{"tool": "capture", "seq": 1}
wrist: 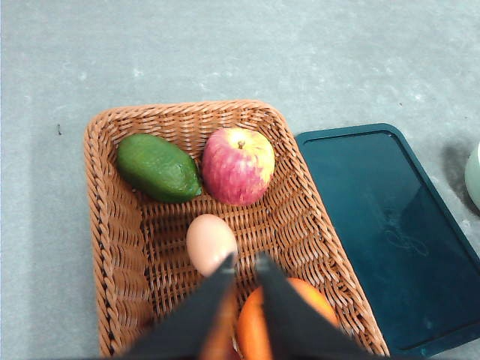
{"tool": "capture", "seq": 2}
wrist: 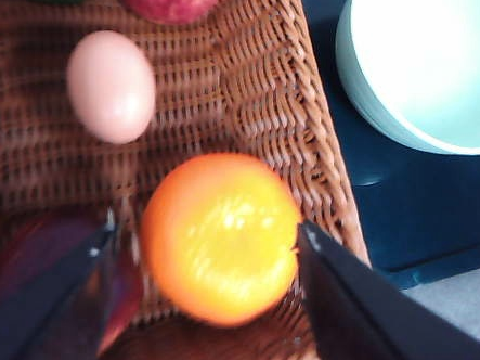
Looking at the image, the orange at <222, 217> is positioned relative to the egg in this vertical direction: down.
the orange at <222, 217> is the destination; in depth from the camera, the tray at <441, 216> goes closer
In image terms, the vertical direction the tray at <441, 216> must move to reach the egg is up.
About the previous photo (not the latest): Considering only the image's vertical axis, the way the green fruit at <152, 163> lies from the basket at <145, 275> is up.
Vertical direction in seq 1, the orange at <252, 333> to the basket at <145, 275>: up.
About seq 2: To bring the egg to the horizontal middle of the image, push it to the right.
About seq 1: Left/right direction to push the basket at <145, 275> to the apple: right.
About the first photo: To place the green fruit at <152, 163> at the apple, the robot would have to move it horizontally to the right in the image.
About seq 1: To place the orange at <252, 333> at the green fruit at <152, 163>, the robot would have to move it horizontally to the left in the image.
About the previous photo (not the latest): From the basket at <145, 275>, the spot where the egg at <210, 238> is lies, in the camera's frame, 6 cm to the right, 3 cm up and 1 cm back.
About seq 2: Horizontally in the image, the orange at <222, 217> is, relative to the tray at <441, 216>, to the left.
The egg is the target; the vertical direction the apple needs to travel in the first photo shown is down.
